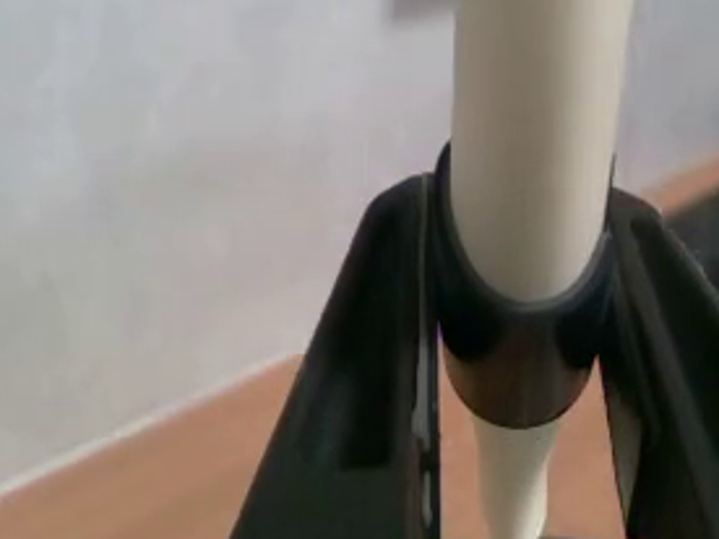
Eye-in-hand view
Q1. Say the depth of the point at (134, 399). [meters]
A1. 0.763 m.

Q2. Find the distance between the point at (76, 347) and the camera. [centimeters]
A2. Around 71.2 cm.

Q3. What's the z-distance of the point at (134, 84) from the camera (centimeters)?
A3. About 65.5 cm from the camera.

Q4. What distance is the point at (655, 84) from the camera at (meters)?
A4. About 1.042 m from the camera.

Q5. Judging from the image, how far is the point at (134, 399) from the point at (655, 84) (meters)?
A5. 0.725 m or so.

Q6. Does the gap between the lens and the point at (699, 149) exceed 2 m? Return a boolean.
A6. False

